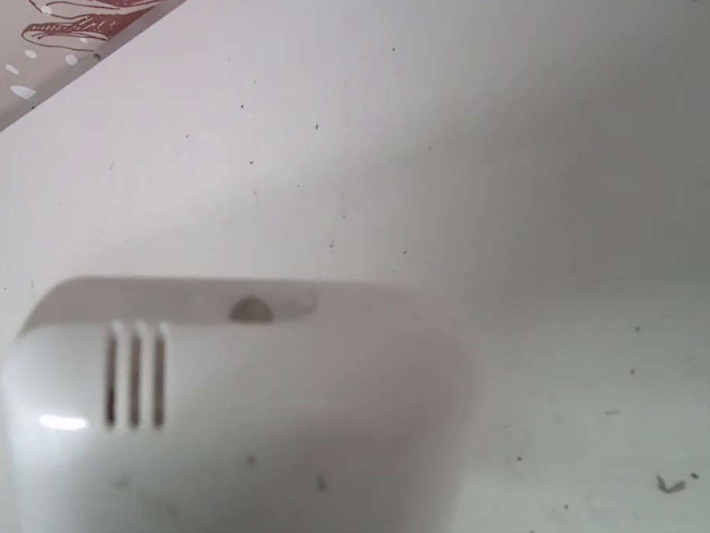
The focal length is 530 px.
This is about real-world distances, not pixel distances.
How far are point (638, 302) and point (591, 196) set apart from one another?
0.037 meters

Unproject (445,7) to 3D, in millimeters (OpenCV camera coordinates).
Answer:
(33, -99, 249)

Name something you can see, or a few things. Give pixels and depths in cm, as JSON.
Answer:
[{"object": "white remote control", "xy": [230, 476], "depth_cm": 5.3}]

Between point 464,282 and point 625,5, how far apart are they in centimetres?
10.0

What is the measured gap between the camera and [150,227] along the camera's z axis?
31.5cm

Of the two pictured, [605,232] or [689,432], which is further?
[605,232]

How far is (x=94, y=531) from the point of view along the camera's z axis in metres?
0.050

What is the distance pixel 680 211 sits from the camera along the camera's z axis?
7.67 inches

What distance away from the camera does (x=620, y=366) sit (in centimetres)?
19.1

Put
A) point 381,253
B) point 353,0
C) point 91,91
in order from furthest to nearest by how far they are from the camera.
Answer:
point 91,91 > point 353,0 > point 381,253

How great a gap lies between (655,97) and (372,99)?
10.3cm

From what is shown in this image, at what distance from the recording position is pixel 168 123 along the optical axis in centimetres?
32.5

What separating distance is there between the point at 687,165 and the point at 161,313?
0.620 feet

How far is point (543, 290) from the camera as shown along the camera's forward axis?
207mm

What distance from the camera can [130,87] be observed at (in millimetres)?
351

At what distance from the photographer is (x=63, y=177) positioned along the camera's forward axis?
0.374 metres

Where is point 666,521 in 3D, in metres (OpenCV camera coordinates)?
(0.089, 0.072, 0.177)

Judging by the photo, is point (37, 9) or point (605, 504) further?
point (37, 9)
